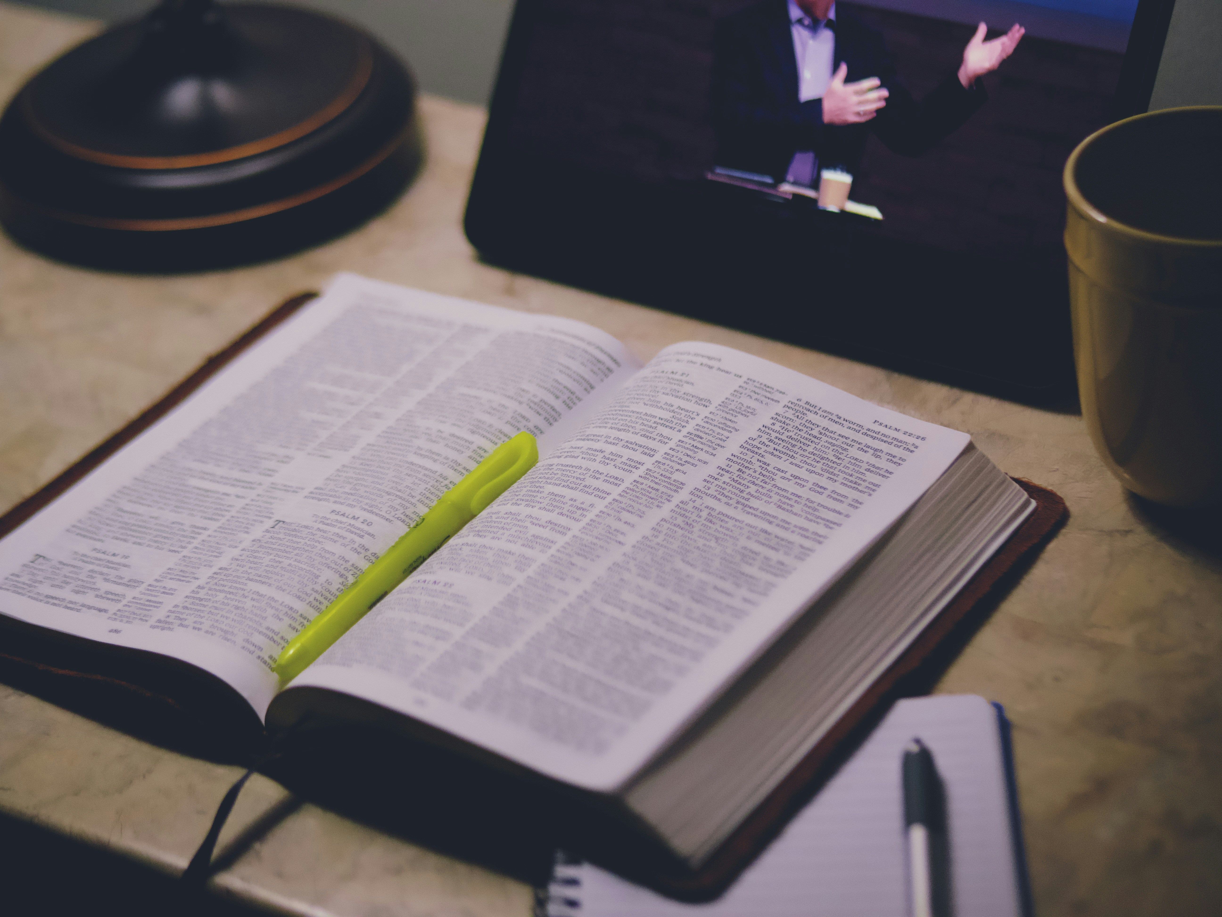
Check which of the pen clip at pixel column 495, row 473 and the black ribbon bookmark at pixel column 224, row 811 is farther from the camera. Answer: The pen clip.
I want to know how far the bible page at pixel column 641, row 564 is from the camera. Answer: 37.1 cm.
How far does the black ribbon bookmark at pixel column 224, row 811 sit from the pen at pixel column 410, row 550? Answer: 9.5 cm.
